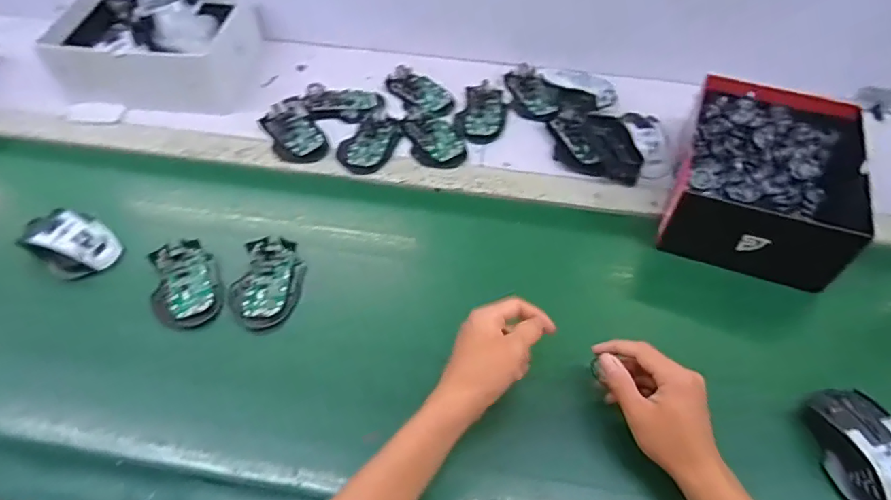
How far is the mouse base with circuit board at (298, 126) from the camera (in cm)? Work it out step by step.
Edge pixels: (273, 104), (315, 162)
Real size ≈ 9.8 cm
Apparent size = √((315 − 273)² + (162 − 104)²) = 72 px
Focal length ≈ 520 px
Depth = focal length × real size ÷ apparent size = 520 × 9.8 ÷ 72 = 70.8 cm
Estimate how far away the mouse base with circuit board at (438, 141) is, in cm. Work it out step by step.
Edge pixels: (400, 121), (465, 159)
Real size ≈ 10.2 cm
Apparent size = √((465 − 400)² + (159 − 121)²) = 75 px
Depth = focal length × real size ÷ apparent size = 520 × 10.2 ÷ 75 = 70.7 cm
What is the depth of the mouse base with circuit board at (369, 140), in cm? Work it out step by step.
Edge pixels: (396, 119), (347, 169)
Real size ≈ 9.7 cm
Apparent size = √((396 − 347)² + (169 − 119)²) = 70 px
Depth = focal length × real size ÷ apparent size = 520 × 9.7 ÷ 70 = 72.1 cm
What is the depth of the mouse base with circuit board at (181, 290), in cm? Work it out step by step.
Edge pixels: (185, 239), (185, 329)
Real size ≈ 10.1 cm
Apparent size = 329 − 239 = 90 px
Depth = focal length × real size ÷ apparent size = 520 × 10.1 ÷ 90 = 58.4 cm
